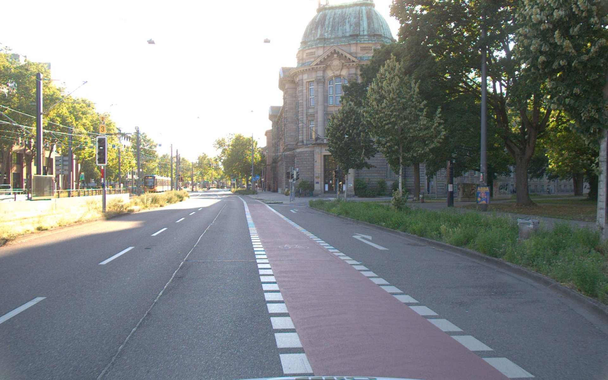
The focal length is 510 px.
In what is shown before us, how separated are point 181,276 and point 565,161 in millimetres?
35658

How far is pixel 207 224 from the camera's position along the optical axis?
19906 millimetres

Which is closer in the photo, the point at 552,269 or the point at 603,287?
the point at 603,287

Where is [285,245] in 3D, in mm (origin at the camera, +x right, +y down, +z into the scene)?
(-618, 1450, 13251)

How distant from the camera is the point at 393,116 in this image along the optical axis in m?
23.0

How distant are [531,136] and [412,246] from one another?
59.0 ft

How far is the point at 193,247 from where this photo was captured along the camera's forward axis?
12634mm

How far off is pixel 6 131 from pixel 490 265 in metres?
75.7

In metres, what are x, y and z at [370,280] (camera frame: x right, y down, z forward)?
(1.01, 1.47, 8.48)

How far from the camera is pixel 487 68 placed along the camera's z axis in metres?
28.9

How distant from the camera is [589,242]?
1068 centimetres

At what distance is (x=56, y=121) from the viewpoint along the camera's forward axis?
76981 mm

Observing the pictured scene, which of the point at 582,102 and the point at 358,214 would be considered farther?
the point at 358,214

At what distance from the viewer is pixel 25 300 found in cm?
665

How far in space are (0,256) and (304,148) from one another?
62.4 metres

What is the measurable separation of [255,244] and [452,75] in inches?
721

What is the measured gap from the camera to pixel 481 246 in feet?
39.5

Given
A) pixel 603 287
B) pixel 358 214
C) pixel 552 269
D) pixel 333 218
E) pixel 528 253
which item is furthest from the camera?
pixel 333 218

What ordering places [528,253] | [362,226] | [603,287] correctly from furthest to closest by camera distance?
[362,226] → [528,253] → [603,287]

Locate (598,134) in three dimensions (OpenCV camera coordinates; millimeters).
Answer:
(6105, -1054, 10794)

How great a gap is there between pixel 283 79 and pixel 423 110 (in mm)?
52335

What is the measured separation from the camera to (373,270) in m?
9.52

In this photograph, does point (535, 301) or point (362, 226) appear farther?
point (362, 226)
